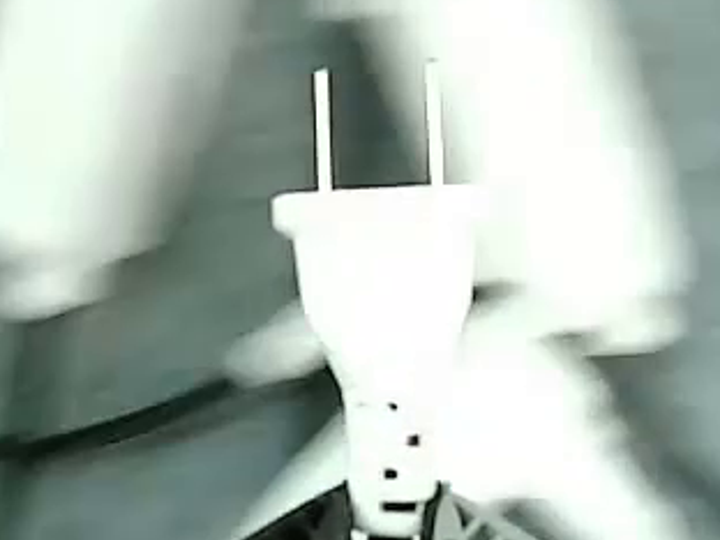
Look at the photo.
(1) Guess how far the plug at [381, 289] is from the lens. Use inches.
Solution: Around 4.5 in.
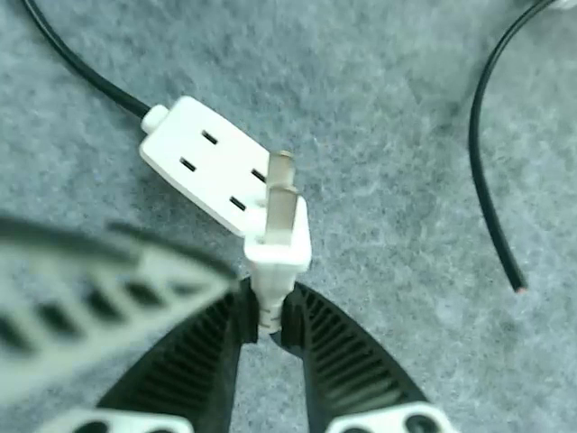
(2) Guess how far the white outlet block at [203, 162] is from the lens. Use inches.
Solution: Around 5.4 in.
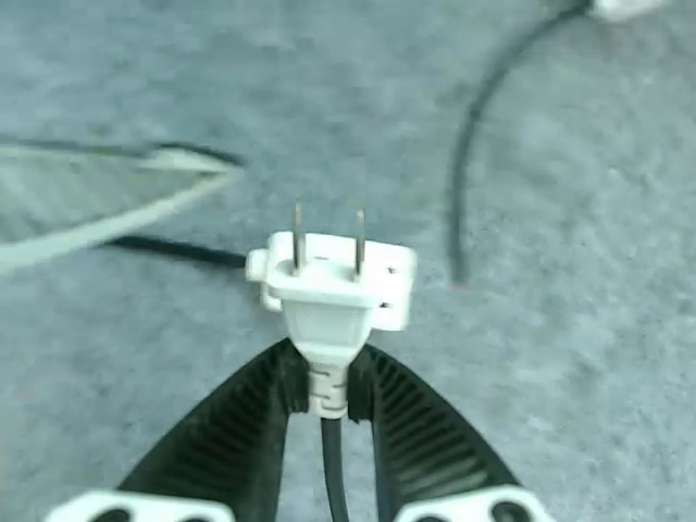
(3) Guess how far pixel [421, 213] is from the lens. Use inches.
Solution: Around 7.1 in.
